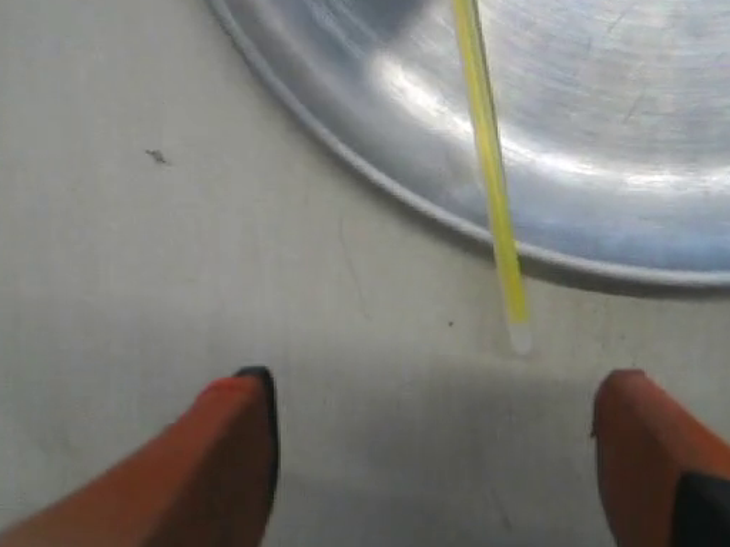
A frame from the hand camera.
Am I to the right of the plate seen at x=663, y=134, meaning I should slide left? No.
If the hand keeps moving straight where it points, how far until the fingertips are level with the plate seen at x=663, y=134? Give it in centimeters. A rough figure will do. 6
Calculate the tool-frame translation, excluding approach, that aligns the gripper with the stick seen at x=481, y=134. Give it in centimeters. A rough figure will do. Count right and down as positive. [1, -3]
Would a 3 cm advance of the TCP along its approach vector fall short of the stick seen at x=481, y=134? Yes.
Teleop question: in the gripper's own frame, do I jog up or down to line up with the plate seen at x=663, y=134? up
